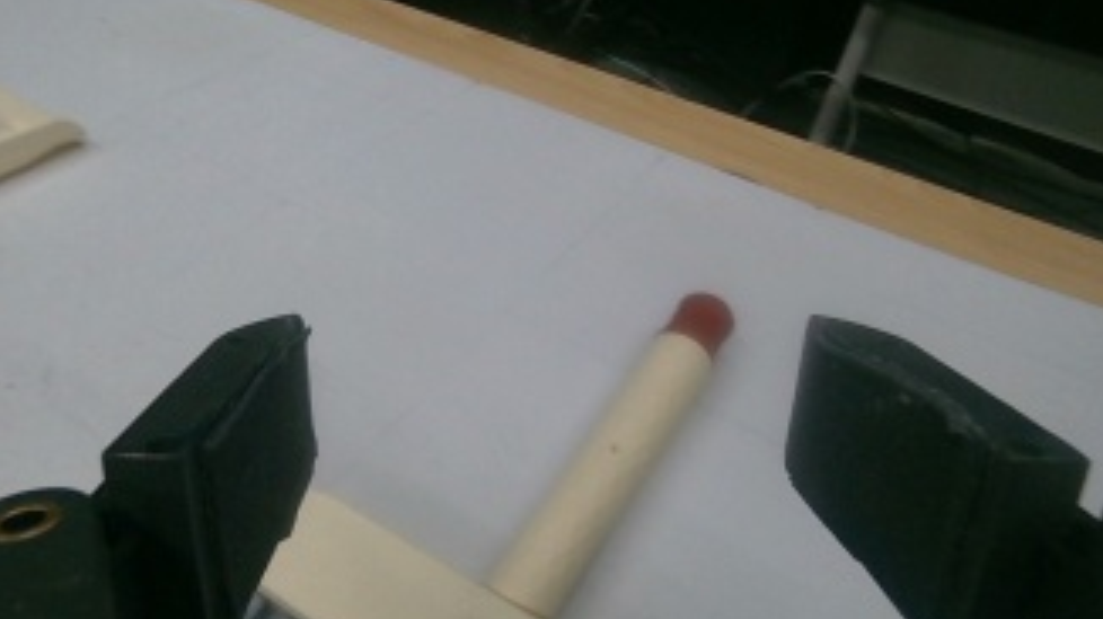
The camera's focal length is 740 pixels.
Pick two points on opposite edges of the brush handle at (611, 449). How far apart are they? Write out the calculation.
Physical span ≈ 2.2 cm
Opposite edges: (589, 434), (648, 474)
Span in the image = √((648 − 589)² + (474 − 434)²) = 71 px
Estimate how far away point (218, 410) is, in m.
0.074
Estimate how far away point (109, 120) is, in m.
0.374
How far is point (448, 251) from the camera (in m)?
0.313
